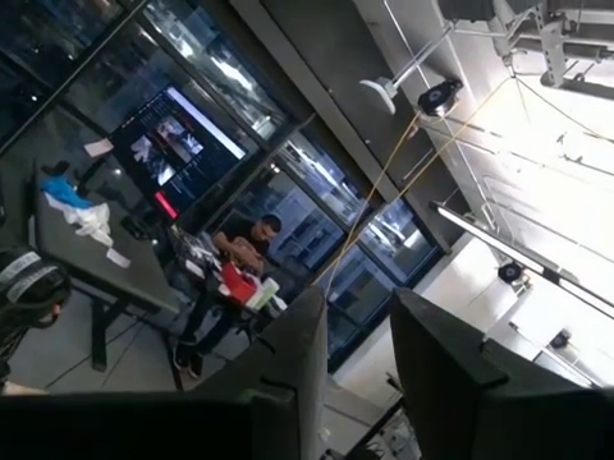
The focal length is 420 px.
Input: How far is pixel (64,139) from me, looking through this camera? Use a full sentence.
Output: Pixel (64,139) appears at a camera distance of 3.25m.
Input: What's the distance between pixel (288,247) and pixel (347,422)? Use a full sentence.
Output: The segment joining pixel (288,247) and pixel (347,422) has a length of 2.14m.
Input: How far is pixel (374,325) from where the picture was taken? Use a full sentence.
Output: Measured from the camera, pixel (374,325) is 4.93m away.
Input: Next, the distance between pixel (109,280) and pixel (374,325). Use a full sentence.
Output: The Euclidean distance from pixel (109,280) to pixel (374,325) measures 4.13m.
